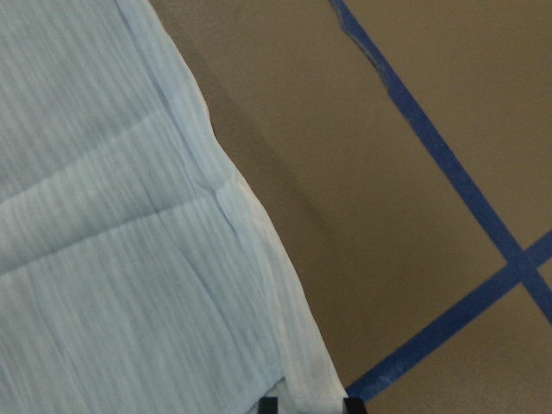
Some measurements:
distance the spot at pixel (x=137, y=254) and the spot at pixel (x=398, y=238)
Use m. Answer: Roughly 0.116 m.
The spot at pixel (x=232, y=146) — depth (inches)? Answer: 7.2 in, roughly.
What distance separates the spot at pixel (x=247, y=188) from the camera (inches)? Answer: About 6.9 in from the camera.
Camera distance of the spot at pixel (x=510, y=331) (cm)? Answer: Its depth is about 18.0 cm.
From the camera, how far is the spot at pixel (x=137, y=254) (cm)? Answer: Around 17.0 cm.
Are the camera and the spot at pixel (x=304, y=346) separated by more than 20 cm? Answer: No.
